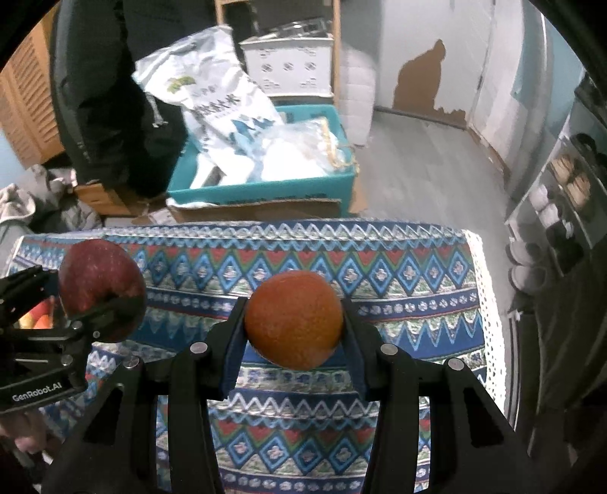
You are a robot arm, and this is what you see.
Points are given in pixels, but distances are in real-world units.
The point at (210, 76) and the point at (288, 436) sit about 60.1 centimeters from each other.
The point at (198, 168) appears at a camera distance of 46.7 centimeters.
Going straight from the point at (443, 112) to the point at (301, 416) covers 168.6 centimeters.
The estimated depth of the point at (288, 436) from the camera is 18.1 centimeters.
